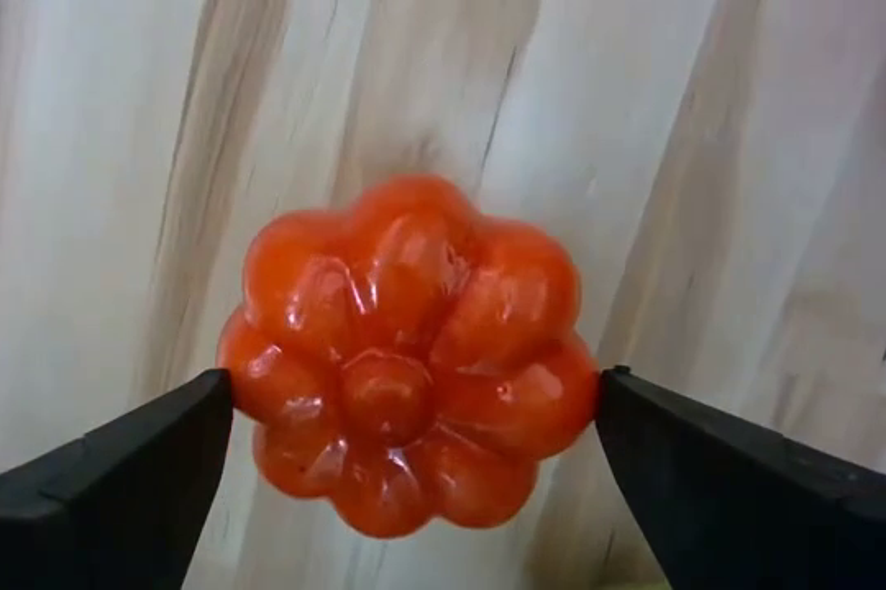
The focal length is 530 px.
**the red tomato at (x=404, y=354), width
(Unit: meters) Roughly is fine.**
around 0.07 m

